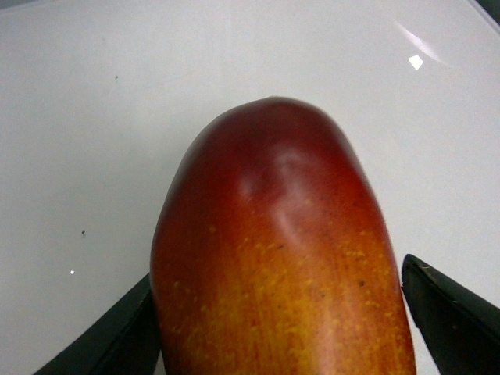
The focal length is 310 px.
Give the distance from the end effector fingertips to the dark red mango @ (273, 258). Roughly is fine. 4 centimeters.
